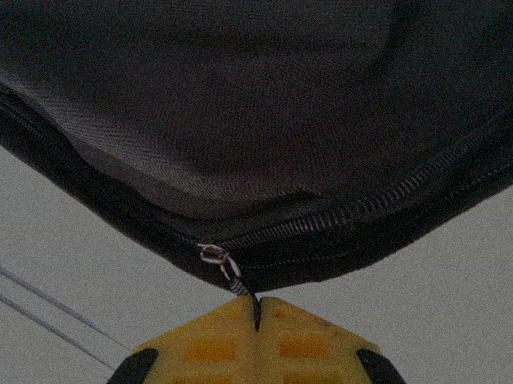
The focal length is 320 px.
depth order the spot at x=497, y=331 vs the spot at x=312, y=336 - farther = spot at x=497, y=331
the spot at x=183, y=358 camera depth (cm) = 6.2
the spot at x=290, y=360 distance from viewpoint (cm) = 6.1
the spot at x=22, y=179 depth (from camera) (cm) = 27.6
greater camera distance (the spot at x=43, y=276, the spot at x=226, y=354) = spot at x=43, y=276
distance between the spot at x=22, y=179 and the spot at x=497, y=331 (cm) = 38.0
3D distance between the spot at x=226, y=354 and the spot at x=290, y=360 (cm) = 1.7
